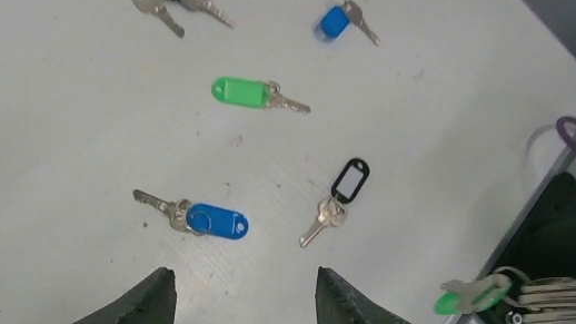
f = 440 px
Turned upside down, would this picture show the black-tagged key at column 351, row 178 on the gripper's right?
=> no
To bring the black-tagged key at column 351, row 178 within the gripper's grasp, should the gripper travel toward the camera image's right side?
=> yes
